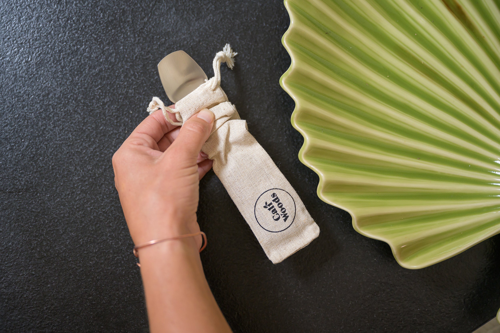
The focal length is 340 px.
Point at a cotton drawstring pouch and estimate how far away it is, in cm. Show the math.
Pixel: (246, 168)
Edge pixels: (197, 88), (296, 251)
Apparent span = √((296 - 197)² + (251 - 88)²) = 191 px
True span ≈ 17.0 cm
Distance = focal length · true span / apparent span = 340 · 17.0 / 191 = 30.3 cm
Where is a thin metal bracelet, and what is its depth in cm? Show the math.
Pixel: (170, 239)
Edge pixels: (132, 250), (206, 235)
Apparent span = √((206 - 132)² + (250 - 235)²) = 76 px
True span ≈ 5.9 cm
Distance = focal length · true span / apparent span = 340 · 5.9 / 76 = 26.4 cm
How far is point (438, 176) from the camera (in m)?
0.296
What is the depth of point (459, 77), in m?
0.298
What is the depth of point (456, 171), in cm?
29.5
